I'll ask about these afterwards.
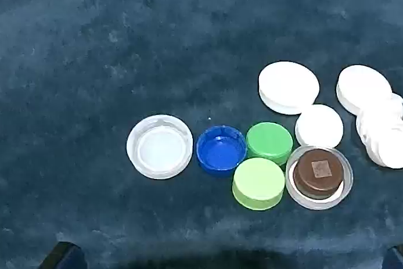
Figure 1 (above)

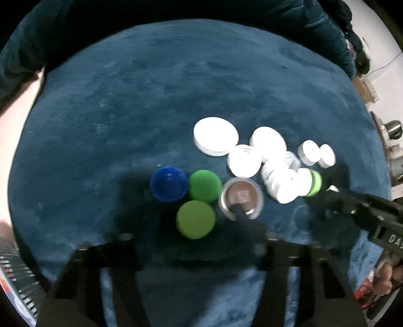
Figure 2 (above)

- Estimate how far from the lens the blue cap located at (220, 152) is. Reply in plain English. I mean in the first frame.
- The depth is 21.3 centimetres.
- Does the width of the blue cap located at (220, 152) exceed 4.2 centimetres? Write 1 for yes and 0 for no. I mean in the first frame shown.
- 0
